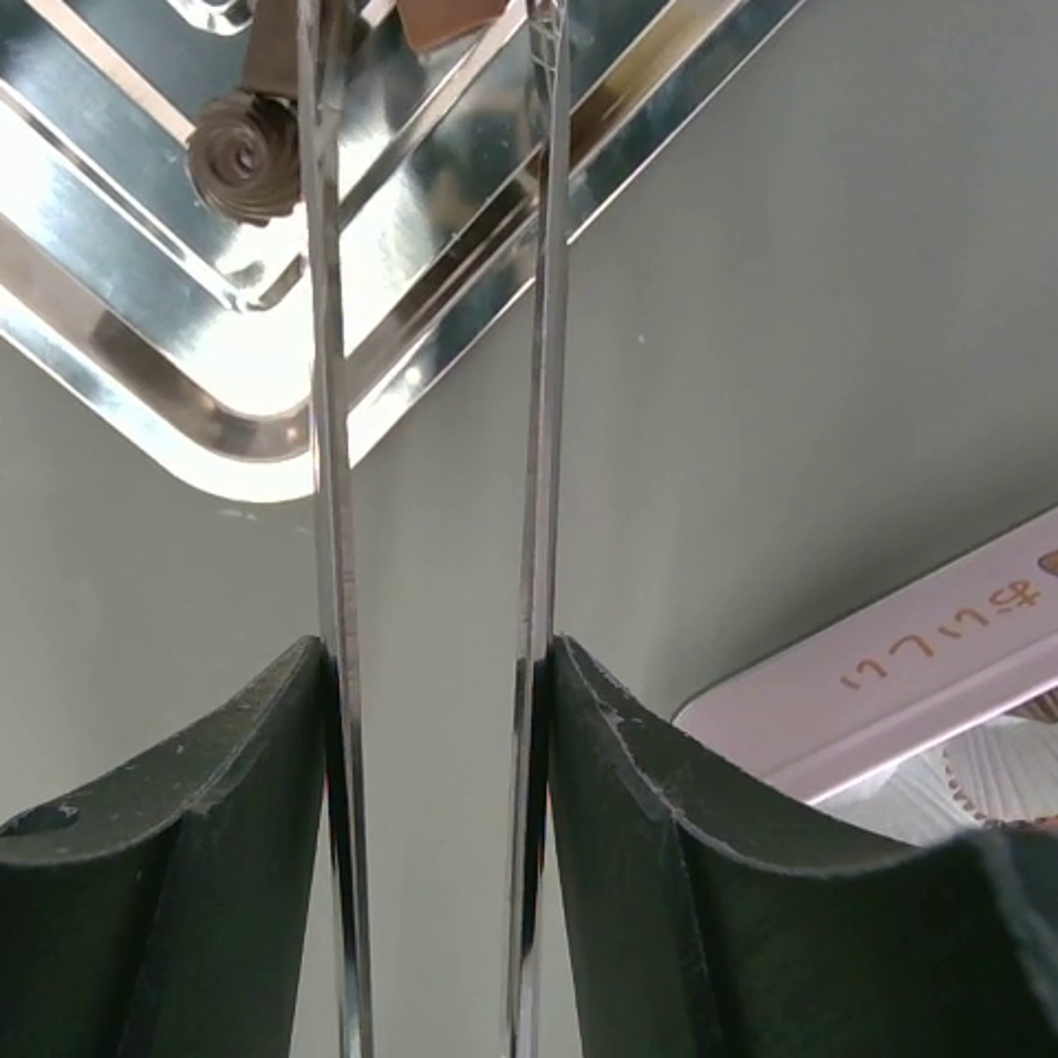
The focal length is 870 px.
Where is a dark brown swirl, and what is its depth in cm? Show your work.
Location: (245, 159)
Endpoints: (243, 91), (243, 221)
Apparent size = 221 - 91 = 130 px
Real size ≈ 2.7 cm
Distance from the camera = focal length · real size / apparent size = 870 · 2.7 / 130 = 18.1 cm
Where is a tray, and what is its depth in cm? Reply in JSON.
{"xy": [5, 137], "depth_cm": 20.0}
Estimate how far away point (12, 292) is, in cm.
20.8
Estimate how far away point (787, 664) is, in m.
0.247
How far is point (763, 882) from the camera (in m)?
0.047
